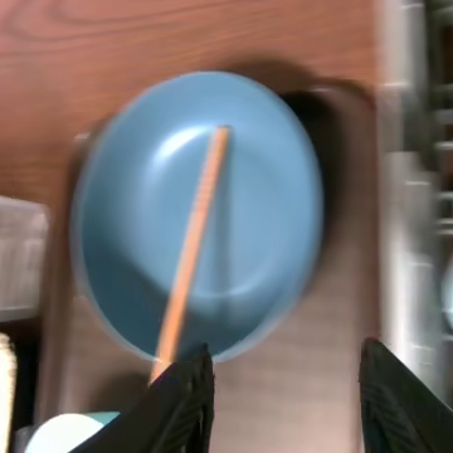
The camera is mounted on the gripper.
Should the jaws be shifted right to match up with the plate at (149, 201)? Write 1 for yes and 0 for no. 0
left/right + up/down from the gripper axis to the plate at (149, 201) 0.110 metres left, then 0.055 metres down
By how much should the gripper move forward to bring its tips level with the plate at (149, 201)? Approximately 0.250 metres
